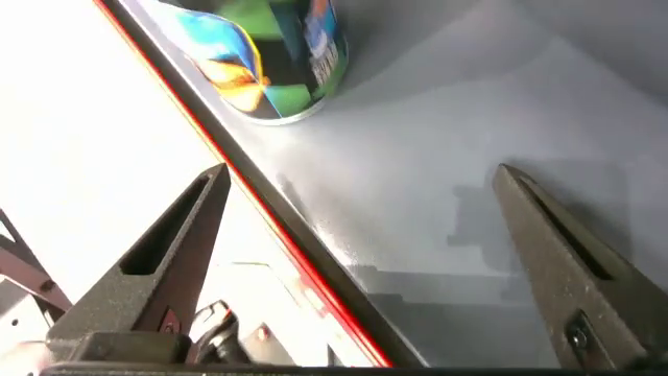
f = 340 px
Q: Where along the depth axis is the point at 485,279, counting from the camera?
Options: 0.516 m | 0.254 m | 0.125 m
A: 0.125 m
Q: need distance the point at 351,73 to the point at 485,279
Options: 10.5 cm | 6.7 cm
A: 10.5 cm
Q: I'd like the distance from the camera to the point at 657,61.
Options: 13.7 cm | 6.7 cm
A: 13.7 cm
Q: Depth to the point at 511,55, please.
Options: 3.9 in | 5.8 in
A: 5.8 in
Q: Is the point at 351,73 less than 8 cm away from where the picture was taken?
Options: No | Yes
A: No
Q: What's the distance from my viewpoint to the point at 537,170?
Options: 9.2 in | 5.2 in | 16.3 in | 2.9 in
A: 5.2 in
